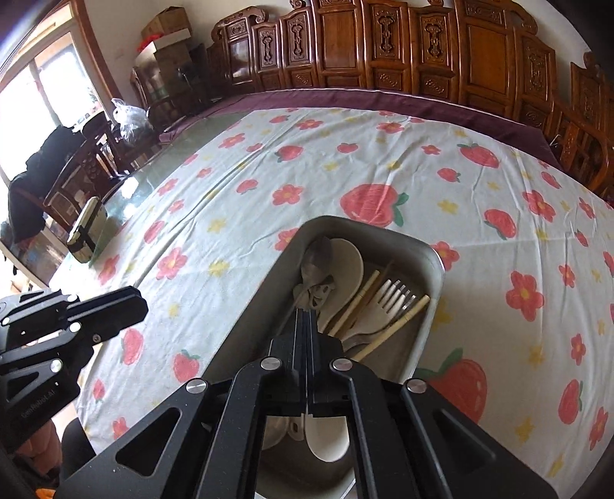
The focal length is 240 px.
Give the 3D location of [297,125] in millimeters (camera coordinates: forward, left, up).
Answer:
(450, 17, 286)

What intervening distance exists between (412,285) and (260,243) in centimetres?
17.2

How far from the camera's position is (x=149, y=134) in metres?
1.228

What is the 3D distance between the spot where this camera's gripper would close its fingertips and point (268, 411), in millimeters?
65

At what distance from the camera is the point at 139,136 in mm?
1186

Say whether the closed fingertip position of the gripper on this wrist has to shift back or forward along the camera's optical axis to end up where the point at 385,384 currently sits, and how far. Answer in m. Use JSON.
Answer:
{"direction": "back", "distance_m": 0.056}

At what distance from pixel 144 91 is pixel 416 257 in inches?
74.93

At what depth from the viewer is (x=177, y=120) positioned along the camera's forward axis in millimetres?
1179

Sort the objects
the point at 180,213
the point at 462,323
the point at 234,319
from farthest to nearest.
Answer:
1. the point at 180,213
2. the point at 234,319
3. the point at 462,323

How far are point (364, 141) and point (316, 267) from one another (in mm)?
272

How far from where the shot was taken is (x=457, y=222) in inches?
9.10

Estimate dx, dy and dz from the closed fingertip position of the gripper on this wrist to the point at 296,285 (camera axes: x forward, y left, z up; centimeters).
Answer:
(9.0, 0.9, 1.2)

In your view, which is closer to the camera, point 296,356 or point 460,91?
point 296,356

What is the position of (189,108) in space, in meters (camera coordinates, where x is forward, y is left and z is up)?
(1.257, 0.806, 1.049)

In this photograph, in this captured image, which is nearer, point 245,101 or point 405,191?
point 405,191

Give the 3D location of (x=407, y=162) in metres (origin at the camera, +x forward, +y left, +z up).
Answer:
(0.308, -0.152, 0.144)

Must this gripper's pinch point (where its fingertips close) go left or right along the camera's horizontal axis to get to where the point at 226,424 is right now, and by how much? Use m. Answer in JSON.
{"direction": "left", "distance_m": 0.022}

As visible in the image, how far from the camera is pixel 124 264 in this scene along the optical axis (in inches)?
12.35

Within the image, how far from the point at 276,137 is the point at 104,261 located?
0.430 metres

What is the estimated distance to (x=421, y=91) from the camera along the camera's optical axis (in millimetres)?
762

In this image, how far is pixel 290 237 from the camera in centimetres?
26.7

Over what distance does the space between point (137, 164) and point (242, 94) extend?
86.8 cm

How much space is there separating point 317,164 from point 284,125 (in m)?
0.210

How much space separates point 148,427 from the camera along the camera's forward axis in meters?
0.043

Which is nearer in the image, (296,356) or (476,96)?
(296,356)

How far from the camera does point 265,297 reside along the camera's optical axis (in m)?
0.180

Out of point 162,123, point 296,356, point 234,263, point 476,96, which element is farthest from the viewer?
point 162,123
